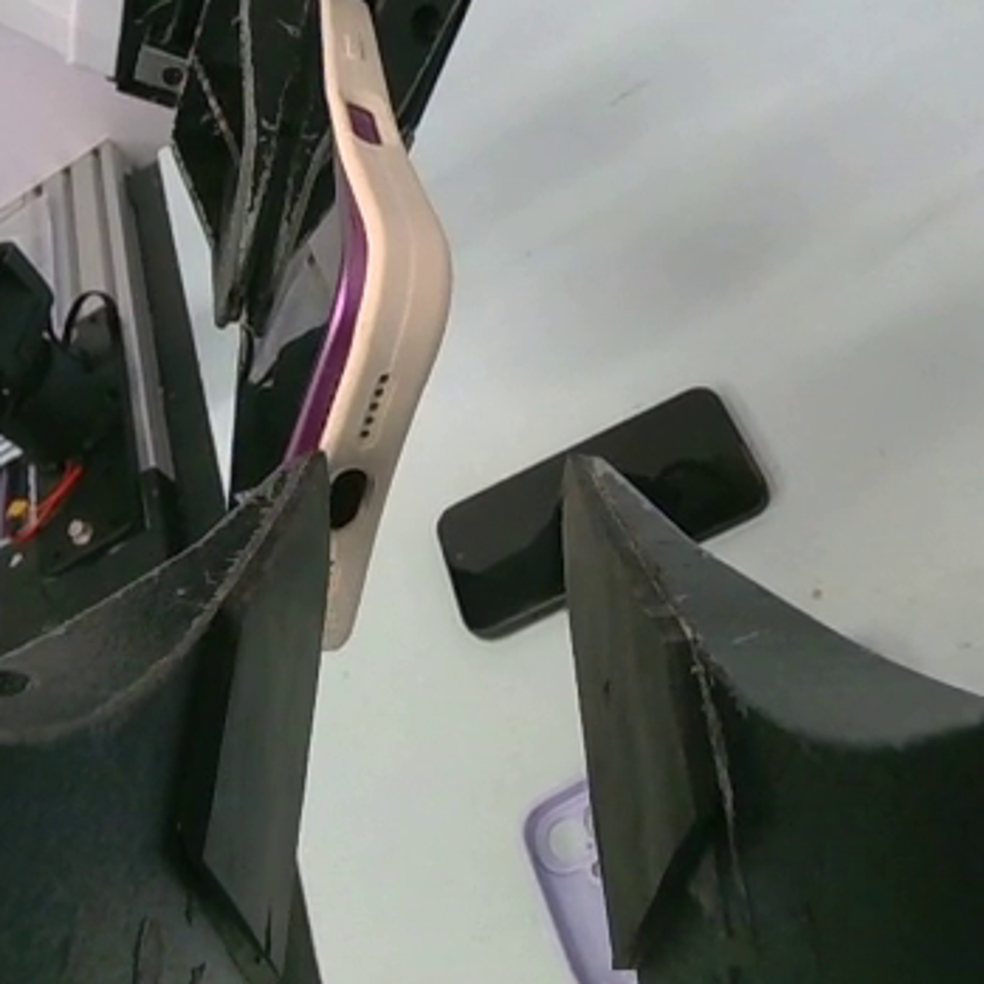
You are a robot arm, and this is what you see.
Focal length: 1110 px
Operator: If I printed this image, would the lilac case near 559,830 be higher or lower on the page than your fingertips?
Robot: lower
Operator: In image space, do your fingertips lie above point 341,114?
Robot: no
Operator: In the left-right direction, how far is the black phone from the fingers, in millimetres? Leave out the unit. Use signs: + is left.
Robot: -104
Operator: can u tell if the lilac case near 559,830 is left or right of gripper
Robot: right
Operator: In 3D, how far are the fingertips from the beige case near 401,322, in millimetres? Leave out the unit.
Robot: 26
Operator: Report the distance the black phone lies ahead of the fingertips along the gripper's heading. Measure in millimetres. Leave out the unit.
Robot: 193
